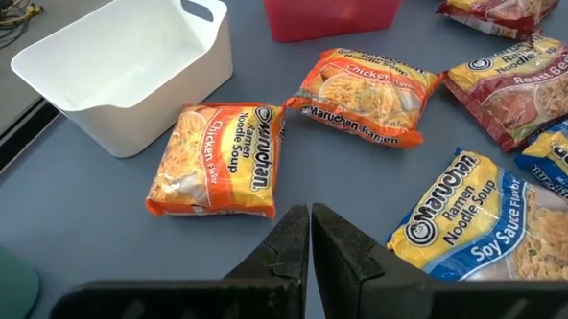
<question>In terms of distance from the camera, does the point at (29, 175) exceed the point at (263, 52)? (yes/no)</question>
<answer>no</answer>
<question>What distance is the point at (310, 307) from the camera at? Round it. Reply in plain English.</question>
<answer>Its depth is about 23 cm.</answer>
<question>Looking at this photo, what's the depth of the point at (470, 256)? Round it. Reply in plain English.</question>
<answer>Approximately 21 cm.</answer>
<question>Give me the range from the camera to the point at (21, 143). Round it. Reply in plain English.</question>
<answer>I'd estimate 34 cm.</answer>
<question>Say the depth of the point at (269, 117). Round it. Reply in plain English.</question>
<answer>30 cm, roughly.</answer>
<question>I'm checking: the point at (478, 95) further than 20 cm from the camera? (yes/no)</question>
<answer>yes</answer>
